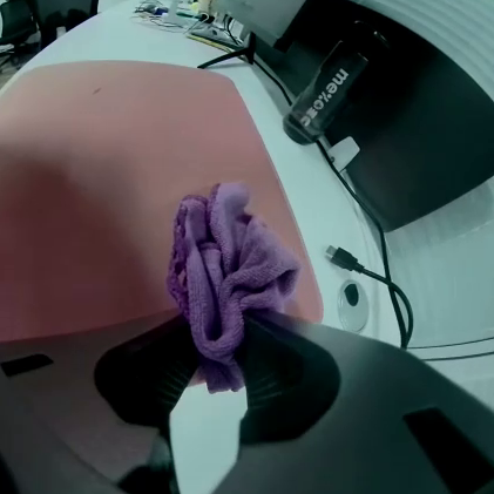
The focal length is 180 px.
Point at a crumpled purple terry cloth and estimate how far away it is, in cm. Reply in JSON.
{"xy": [228, 262], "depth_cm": 10.4}
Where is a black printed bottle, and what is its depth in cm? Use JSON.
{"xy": [324, 93], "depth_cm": 19.0}
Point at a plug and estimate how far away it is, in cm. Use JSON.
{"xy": [345, 259], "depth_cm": 16.8}
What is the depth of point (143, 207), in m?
0.138
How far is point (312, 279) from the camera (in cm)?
16.4
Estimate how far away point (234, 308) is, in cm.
9.0
